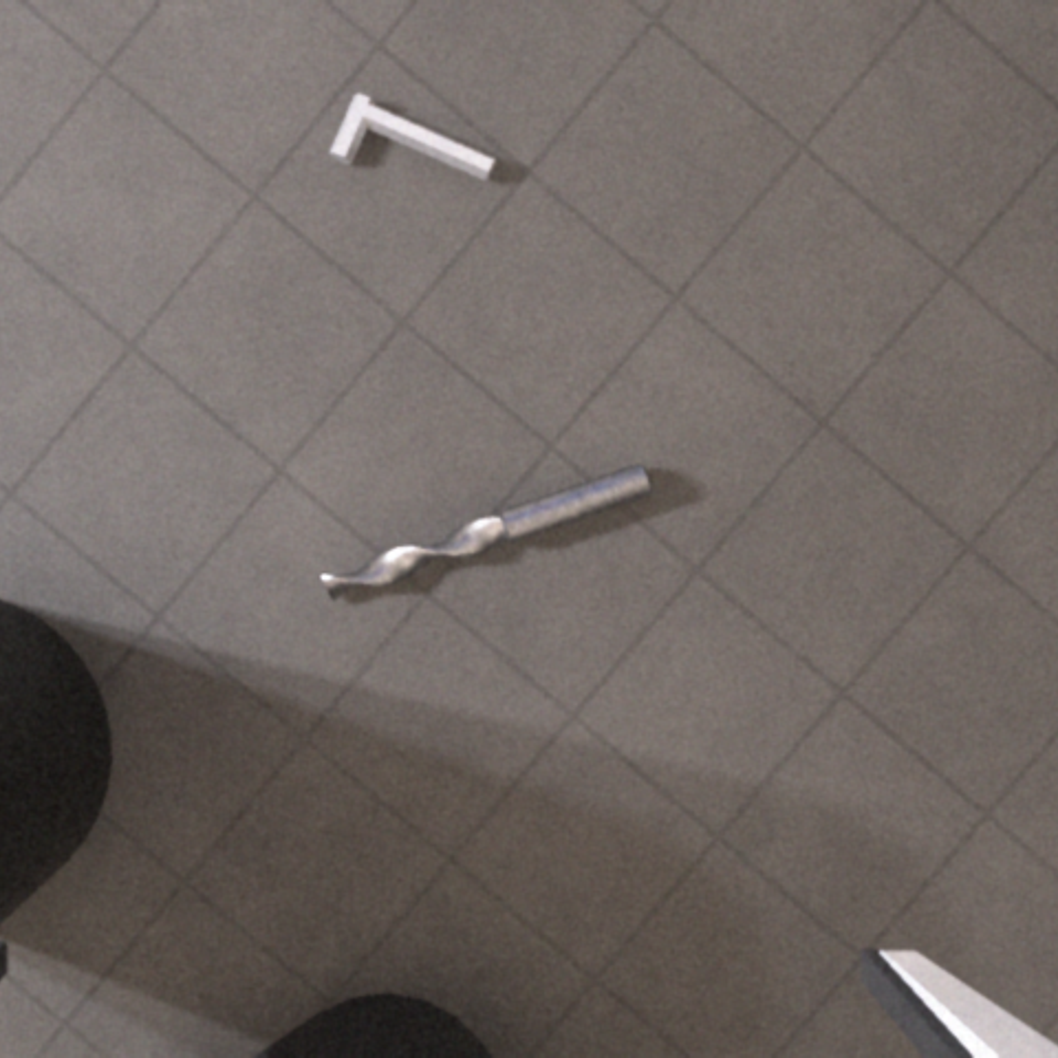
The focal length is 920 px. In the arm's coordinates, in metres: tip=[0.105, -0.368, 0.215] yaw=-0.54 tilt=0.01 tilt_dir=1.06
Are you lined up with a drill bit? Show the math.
Drill bit: at (501, 527)
Going straight down, the gripper lands at: (446, 704)
Offset right in the image ≈ 0.014 m
Offset up in the image ≈ 0.050 m
Image right, in the arm's axes = (cos(yaw), sin(yaw)) = (cos(-0.54), sin(-0.54)) = (0.858, -0.514)
Image up, in the arm's axes = (-sin(yaw), cos(yaw)) = (0.514, 0.858)
Move = offset right × image right + offset up × image up = 0.014 × (0.858, -0.514) + 0.050 × (0.514, 0.858) = (0.038, 0.036) m
Goal = tip + move = (0.105, -0.368) + (0.038, 0.036) = (0.143, -0.332) m
Distance to move = √(0.038² + 0.036²) = 0.052 m
Lined up (within 0.02 m)? 0.052 ≥ 0.02, so no
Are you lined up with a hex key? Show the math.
Hex key: at (406, 135)
Going straight down, the gripper lands at: (446, 704)
Offset right in the image ≈ -0.013 m
Offset up in the image ≈ 0.156 m
Image right, in the arm's axes = (cos(yaw), sin(yaw)) = (cos(-0.54), sin(-0.54)) = (0.858, -0.514)
Image up, in the arm's axes = (-sin(yaw), cos(yaw)) = (0.514, 0.858)
Move = offset right × image right + offset up × image up = -0.013 × (0.858, -0.514) + 0.156 × (0.514, 0.858) = (0.069, 0.141) m
Goal = tip + move = (0.105, -0.368) + (0.069, 0.141) = (0.174, -0.227) m
Distance to move = √(0.069² + 0.141²) = 0.157 m
Lined up (within 0.02 m)? 0.157 ≥ 0.02, so no
